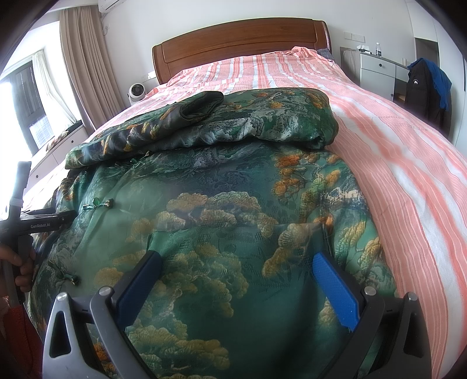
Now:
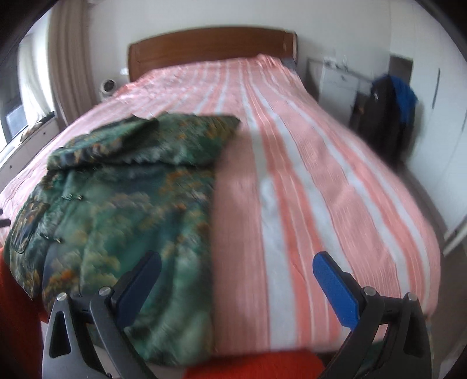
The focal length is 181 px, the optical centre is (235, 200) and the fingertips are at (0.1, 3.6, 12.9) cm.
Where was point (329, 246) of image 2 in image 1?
out of view
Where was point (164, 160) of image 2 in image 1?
[261, 134]
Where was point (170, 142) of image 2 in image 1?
[263, 112]
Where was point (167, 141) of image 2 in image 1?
[255, 111]
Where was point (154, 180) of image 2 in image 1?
[252, 168]
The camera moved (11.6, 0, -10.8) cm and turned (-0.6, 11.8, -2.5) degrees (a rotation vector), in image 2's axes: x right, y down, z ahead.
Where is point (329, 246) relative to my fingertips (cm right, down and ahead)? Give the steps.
Match in image 1: out of view, so can't triangulate
Depth: about 20.9 cm
Right of the camera: about 12.4 cm
Down from the camera: about 6.0 cm
From the fingertips = (right, down, depth) - fingertips = (12.4, 6.0, 20.9) - (0.1, 3.6, 12.9) = (12.3, 2.4, 8.0) cm
Is that point where the fingertips would close? no
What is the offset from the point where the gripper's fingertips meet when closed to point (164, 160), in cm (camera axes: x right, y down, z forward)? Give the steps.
Match in image 1: (261, 134)
Lens distortion: too large to triangulate
Depth: about 29.1 cm
Right of the camera: about -12.4 cm
Down from the camera: about -7.1 cm
From the fingertips = (right, down, depth) - fingertips = (-12.4, -7.1, 29.1) - (0.1, 3.6, 12.9) = (-12.5, -10.7, 16.2) cm
Is that point where the fingertips would close? no
